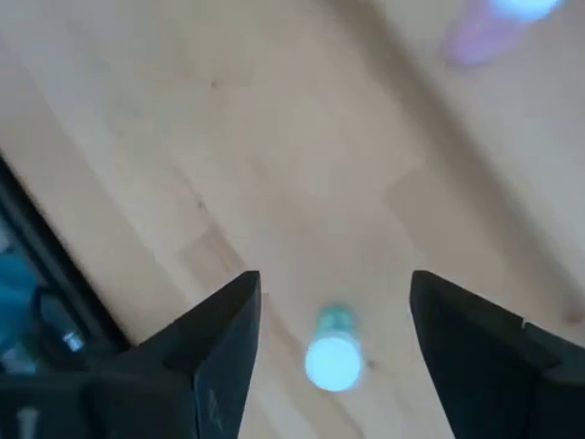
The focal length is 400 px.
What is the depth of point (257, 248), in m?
0.25
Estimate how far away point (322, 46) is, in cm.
23.6
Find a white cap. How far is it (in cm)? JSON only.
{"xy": [334, 354], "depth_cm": 18.8}
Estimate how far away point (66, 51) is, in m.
0.26
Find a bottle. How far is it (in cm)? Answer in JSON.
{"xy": [494, 22], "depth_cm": 17.1}
